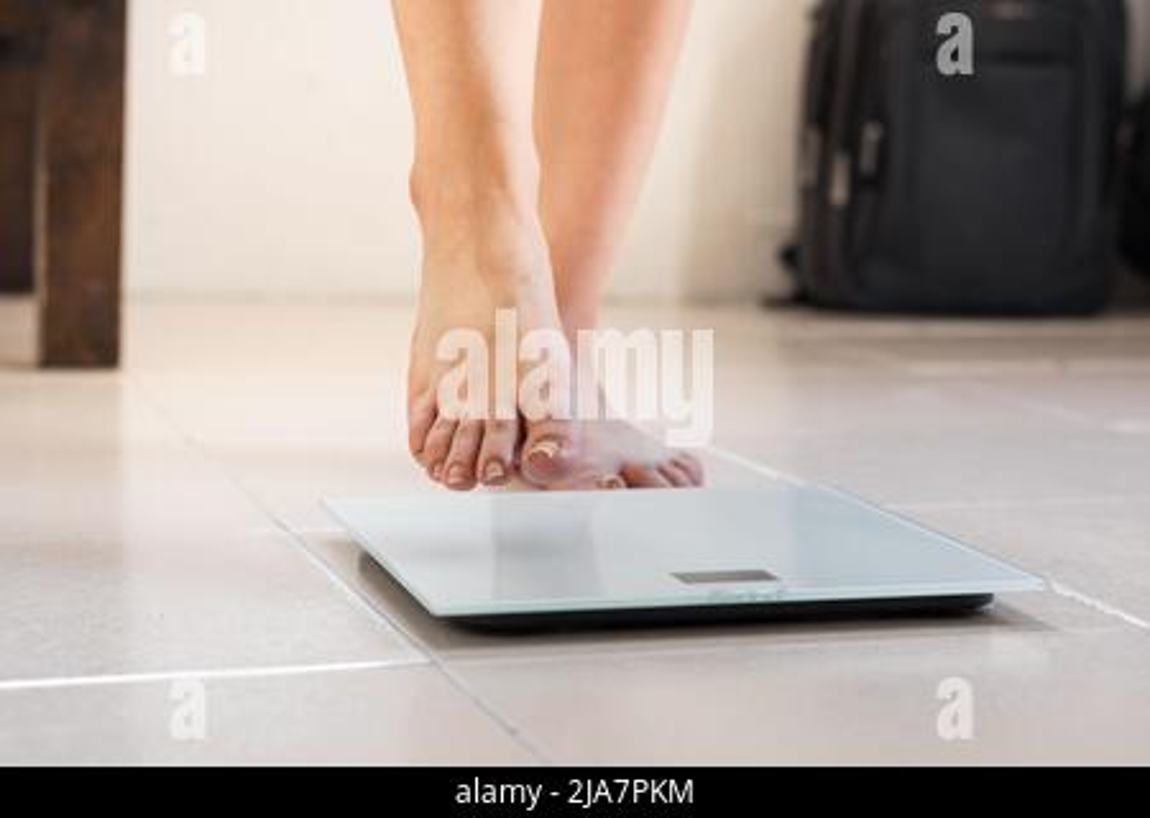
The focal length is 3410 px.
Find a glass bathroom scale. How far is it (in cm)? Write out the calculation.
Position in the image: (665, 558)
Opposite edges: (328, 507), (1038, 584)
Size in the image = sqrt((1038 - 328)^2 + (584 - 507)^2) = 714 px
Physical size: about 38.0 cm
Distance = focal length * physical size / size in the image = 3410 * 38.0 / 714 = 181.5 cm
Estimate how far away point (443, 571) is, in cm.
177.3
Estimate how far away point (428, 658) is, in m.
1.668
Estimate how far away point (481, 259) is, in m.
1.982
